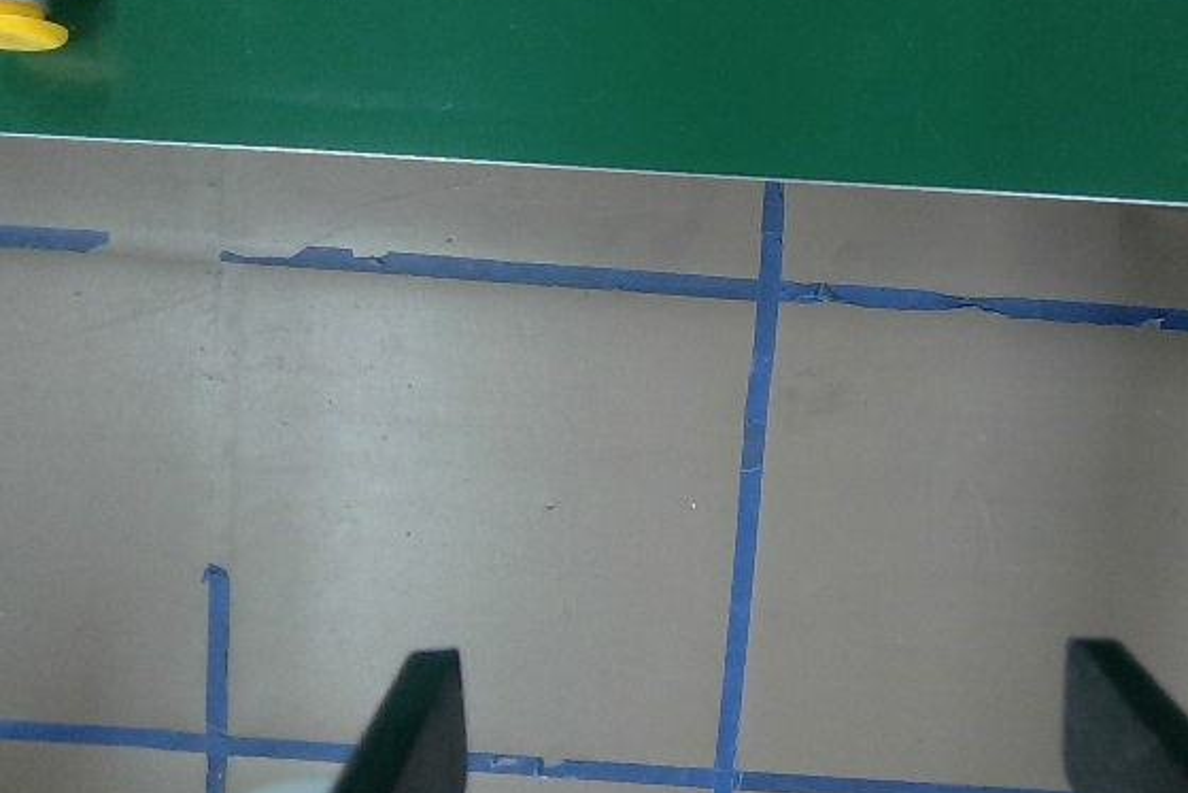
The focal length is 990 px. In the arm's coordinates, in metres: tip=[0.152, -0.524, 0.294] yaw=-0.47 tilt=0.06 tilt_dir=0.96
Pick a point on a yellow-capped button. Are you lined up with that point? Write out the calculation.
Yellow-capped button: at (26, 30)
Going straight down, the gripper lands at: (707, 402)
Error right in the image ≈ -0.242 m
Error up in the image ≈ 0.153 m
Image right, in the arm's axes = (cos(yaw), sin(yaw)) = (cos(-0.47), sin(-0.47)) = (0.892, -0.453)
Image up, in the arm's axes = (-sin(yaw), cos(yaw)) = (0.453, 0.892)
Move = error right * image right + error up * image up = -0.242 * (0.892, -0.453) + 0.153 * (0.453, 0.892) = (-0.147, 0.246) m
Goal = tip + move = (0.152, -0.524) + (-0.147, 0.246) = (0.005, -0.278) m
Length of the move = sqrt((-0.147)^2 + 0.246^2) = 0.287 m
Lined up (within 0.02 m)? 0.287 >= 0.02, so no
